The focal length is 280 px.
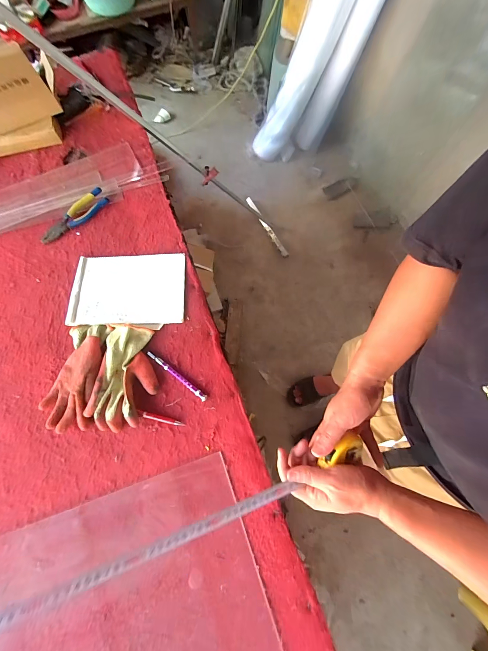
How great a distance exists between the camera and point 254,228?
1.787m

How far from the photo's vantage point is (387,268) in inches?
63.18

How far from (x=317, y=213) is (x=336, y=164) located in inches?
13.87

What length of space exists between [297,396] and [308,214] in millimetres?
1127

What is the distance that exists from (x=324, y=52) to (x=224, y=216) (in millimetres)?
957

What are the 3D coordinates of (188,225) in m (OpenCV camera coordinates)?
(-0.342, -0.616, 1.704)

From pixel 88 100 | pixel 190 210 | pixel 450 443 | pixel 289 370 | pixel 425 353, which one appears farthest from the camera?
pixel 190 210

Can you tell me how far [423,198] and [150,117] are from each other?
1994mm

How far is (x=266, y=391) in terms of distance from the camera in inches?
56.50

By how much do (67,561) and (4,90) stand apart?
106.9 cm

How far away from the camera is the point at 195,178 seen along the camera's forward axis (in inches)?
67.60

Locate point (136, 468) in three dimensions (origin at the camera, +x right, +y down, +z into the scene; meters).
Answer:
(-0.220, 0.293, 0.568)

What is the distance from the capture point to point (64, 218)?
722 millimetres

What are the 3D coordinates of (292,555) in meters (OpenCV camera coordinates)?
(0.092, 0.434, 0.523)

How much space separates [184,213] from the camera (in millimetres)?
1720

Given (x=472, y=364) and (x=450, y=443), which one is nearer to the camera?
(x=472, y=364)

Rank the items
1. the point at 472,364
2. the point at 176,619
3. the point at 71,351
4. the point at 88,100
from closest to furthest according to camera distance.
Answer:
the point at 472,364
the point at 176,619
the point at 71,351
the point at 88,100

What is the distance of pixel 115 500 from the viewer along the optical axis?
21.72 inches

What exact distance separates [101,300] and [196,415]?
34.9 cm

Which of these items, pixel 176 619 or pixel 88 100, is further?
pixel 88 100

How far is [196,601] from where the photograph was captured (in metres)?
0.495

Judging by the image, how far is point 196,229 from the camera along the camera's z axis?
1.705 meters
